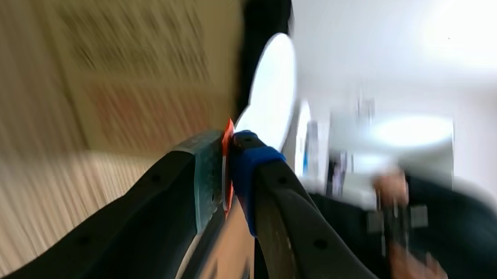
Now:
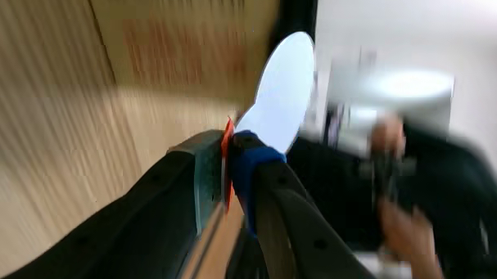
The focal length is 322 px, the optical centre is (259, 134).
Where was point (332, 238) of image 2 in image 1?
on the gripper
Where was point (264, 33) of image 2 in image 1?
[226, 96]
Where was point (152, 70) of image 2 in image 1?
[121, 133]
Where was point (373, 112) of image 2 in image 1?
[375, 162]
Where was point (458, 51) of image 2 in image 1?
[455, 100]
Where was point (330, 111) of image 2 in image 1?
[332, 163]
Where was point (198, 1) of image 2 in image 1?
[161, 66]
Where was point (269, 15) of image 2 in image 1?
[230, 80]
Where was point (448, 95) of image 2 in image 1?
[449, 143]
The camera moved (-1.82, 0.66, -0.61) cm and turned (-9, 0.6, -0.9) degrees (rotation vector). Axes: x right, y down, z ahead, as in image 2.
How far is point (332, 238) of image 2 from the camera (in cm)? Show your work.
Match in image 1: it moves with the camera, so can't triangulate
Estimated depth ≈ 6.7 cm
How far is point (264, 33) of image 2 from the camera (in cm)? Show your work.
Match in image 1: (226, 96)
Lens distortion: small
Without the rotation = (226, 96) rotated by (9, -0.6, 0.9) degrees = (223, 43)
Disparity in x = 223 − 264 = -41 px
Pixels from centre = 223 − 259 = -36 px
Depth = (focal length × move right − pixels from centre × move ahead) ÷ disparity = (322 × (-1.82) − (-36) × (-0.61)) ÷ (-41) = (-586.04 − 21.96) ÷ (-41) = -608 ÷ (-41) = 14.8 cm
